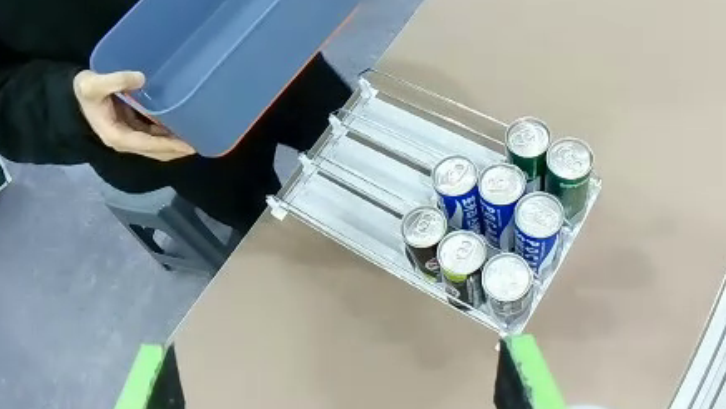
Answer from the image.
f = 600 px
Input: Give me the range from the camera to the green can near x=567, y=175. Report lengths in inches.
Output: 23.8 in
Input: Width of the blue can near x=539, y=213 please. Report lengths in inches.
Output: 1.8 in
